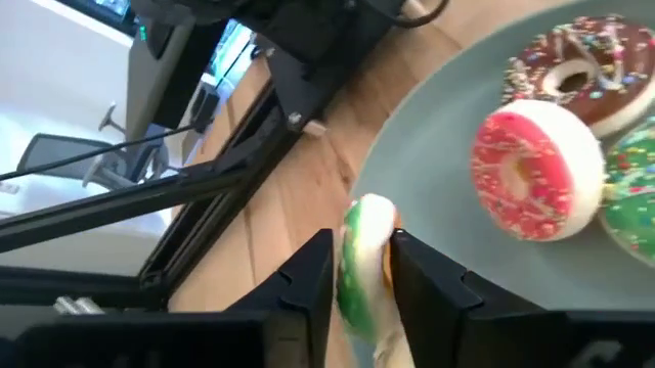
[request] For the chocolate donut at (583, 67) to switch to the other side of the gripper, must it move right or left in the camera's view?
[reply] left
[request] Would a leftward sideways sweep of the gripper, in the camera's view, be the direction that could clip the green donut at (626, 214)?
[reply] no
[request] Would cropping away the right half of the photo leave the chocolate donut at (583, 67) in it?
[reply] no
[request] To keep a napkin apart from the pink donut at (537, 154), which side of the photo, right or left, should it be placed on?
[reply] left
